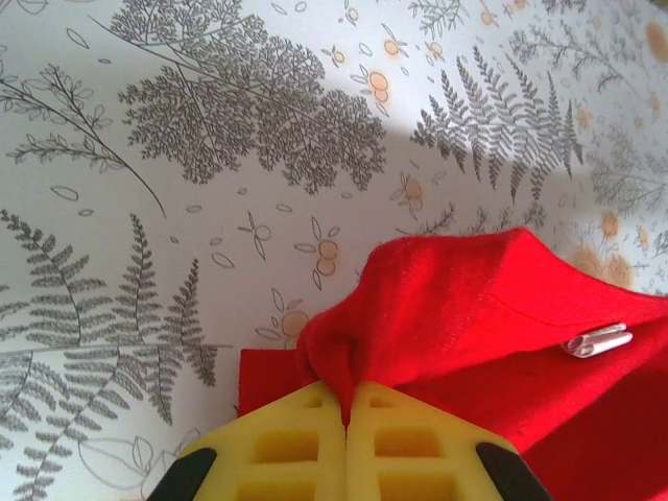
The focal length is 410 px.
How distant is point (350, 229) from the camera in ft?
0.641

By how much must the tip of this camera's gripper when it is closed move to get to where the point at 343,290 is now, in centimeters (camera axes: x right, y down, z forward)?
(0.1, -1.6, 9.6)

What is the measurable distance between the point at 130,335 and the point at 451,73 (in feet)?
0.721

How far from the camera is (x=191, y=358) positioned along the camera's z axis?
0.510 feet

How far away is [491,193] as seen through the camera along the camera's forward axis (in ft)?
0.801

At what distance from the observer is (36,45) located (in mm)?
144

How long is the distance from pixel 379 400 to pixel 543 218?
0.228 metres

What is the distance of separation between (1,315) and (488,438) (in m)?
0.149

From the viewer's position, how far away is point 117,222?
0.149 m

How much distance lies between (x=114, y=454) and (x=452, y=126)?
0.739 feet

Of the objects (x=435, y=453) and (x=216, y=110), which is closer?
(x=435, y=453)

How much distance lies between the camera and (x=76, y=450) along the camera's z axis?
5.32 inches

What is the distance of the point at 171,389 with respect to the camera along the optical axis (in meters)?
0.151

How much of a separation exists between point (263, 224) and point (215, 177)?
28mm

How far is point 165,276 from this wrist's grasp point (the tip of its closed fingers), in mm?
95

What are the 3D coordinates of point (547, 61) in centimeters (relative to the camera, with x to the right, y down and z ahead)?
(15.1, -13.7, 29.0)

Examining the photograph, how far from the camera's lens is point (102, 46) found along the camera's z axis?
0.507 feet

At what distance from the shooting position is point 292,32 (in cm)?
19.4

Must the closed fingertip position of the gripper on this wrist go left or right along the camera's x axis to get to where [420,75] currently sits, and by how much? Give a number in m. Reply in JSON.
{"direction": "right", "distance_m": 0.045}

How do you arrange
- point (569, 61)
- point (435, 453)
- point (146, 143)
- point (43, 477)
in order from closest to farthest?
point (435, 453), point (43, 477), point (146, 143), point (569, 61)

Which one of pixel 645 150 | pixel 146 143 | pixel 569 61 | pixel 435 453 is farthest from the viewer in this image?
pixel 645 150

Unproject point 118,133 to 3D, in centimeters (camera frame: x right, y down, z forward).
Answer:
(-8.3, -4.5, 15.3)

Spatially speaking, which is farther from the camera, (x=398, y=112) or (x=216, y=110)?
(x=398, y=112)

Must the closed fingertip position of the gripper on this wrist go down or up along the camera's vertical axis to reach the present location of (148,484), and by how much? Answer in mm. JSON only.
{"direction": "down", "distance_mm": 49}

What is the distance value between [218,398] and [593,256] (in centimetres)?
26.6

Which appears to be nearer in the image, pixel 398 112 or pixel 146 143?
pixel 146 143

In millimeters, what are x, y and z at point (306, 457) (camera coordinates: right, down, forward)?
(-6, 37, 72)
